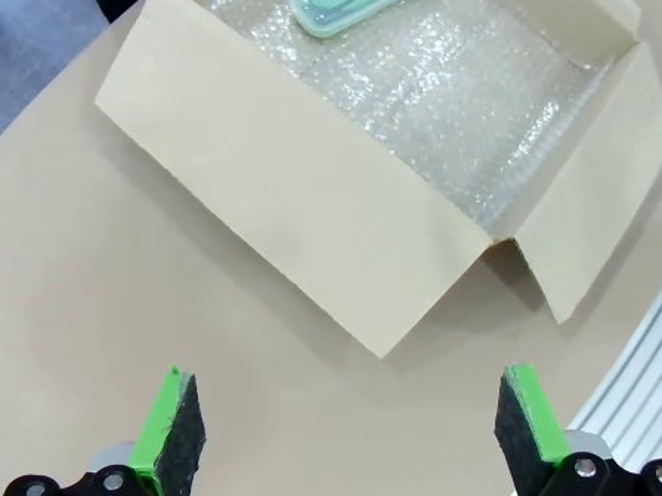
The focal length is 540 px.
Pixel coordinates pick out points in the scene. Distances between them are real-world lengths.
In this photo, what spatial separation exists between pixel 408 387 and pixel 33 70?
1.538 meters

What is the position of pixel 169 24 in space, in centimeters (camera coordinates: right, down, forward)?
(-13.3, -18.3, 40.0)

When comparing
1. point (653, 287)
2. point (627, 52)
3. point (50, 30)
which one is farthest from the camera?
point (50, 30)

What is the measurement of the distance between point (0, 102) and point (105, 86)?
129.5 centimetres

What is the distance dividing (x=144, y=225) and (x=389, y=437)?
0.285 m

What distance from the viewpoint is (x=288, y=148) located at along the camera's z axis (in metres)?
0.395

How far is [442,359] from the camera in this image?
0.453m

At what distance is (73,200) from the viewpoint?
46.0 cm

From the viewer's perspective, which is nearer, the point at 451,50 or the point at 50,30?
the point at 451,50

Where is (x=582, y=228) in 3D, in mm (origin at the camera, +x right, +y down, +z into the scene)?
(204, -15, 402)

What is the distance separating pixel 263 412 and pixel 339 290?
0.127 metres

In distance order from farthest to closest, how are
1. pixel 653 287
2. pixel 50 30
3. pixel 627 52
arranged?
1. pixel 50 30
2. pixel 653 287
3. pixel 627 52

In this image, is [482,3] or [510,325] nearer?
[510,325]

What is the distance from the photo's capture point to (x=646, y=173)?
44.0cm

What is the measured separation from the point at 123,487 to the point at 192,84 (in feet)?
1.208

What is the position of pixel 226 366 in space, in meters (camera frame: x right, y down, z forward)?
(-0.088, 0.101, 0.443)

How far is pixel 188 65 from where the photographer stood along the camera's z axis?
404 mm

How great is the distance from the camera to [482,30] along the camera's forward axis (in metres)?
0.498

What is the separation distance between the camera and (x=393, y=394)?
44.6 cm

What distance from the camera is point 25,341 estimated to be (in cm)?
43.5

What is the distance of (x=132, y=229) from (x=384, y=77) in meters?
0.271

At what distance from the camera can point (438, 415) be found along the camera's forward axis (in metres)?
0.445

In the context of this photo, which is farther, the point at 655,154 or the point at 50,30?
the point at 50,30
